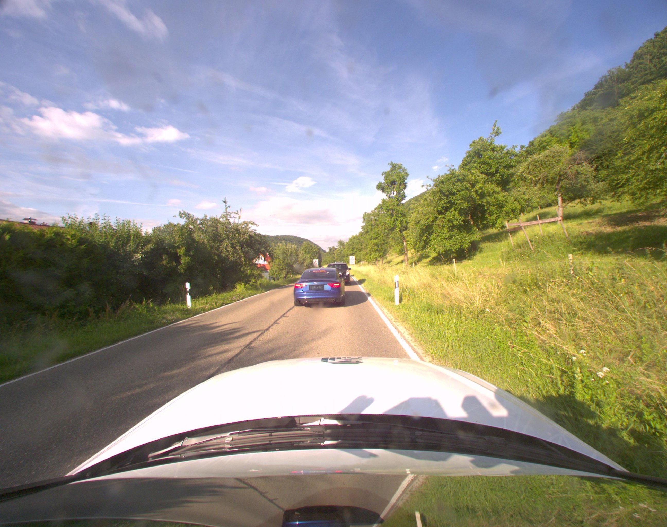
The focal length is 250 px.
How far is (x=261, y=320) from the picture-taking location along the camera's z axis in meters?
6.96

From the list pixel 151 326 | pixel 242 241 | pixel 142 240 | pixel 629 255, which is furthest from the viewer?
pixel 242 241

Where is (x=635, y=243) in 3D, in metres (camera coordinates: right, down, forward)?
(10.95, -0.68, 9.20)

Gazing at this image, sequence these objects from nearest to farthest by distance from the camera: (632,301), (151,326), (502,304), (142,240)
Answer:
(632,301), (502,304), (151,326), (142,240)

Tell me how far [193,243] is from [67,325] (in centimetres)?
711

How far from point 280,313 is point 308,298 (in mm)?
996

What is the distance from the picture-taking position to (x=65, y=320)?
7.89m

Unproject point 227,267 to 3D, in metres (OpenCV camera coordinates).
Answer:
(-8.68, 0.40, 19.60)

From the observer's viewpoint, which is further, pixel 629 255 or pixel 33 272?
pixel 629 255

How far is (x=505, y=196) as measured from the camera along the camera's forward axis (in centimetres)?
1640

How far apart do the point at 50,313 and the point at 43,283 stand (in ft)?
3.27

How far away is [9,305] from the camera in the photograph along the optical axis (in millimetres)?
7395

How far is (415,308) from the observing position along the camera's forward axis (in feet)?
24.3

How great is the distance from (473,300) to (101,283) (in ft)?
43.6

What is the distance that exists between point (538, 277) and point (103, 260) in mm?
14261

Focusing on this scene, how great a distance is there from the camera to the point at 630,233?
10.5m

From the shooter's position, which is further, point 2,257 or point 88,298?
point 88,298

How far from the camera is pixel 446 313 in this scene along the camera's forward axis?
641 cm

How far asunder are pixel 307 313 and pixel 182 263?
9756mm

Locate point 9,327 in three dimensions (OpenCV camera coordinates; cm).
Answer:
(-912, 179, 692)

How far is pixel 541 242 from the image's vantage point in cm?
1194

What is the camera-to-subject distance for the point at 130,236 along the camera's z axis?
35.3 feet

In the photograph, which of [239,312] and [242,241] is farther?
[242,241]
